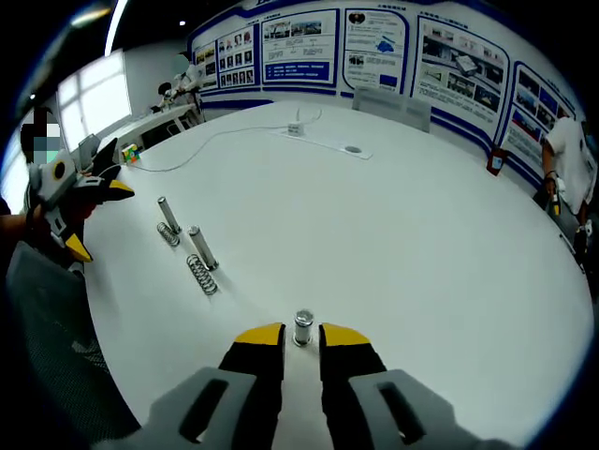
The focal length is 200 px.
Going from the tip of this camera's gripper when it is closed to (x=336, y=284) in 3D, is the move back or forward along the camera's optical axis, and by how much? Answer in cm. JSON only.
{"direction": "forward", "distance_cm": 6.5}

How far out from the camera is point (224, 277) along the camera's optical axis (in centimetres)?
19.3

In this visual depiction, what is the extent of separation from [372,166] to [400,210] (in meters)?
0.143

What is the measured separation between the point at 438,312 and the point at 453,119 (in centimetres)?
205.0

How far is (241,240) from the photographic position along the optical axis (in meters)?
0.229

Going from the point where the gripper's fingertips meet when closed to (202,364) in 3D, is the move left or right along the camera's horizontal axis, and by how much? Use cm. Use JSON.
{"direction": "left", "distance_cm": 9.2}

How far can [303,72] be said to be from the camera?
5.963ft

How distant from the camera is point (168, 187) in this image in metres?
0.322

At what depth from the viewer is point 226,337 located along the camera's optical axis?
149mm

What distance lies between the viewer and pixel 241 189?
1.000ft

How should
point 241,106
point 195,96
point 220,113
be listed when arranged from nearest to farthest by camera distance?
point 195,96
point 241,106
point 220,113

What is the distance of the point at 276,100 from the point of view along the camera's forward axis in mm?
2311

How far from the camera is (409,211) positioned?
0.277m

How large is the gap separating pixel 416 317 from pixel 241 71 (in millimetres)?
3482

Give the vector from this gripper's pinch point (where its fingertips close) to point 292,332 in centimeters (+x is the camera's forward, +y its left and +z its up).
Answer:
(3.0, 1.3, -2.6)

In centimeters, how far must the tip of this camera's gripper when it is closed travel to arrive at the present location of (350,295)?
7.0

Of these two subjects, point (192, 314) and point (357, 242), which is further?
point (357, 242)

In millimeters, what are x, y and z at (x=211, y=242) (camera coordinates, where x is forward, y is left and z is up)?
(226, 113, -14)

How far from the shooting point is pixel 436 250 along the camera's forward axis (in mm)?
221

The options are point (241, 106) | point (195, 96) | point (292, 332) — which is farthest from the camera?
point (241, 106)

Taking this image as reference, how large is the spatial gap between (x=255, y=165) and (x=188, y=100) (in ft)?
8.044

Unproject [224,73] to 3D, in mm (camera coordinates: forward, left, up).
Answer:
(2414, 1378, 2743)

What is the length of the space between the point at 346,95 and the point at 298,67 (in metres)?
0.729

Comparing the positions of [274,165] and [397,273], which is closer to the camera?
[397,273]

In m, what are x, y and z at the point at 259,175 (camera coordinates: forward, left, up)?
(0.336, 0.077, 0.098)

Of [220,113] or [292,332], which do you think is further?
[220,113]

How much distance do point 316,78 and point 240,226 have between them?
7.764 feet
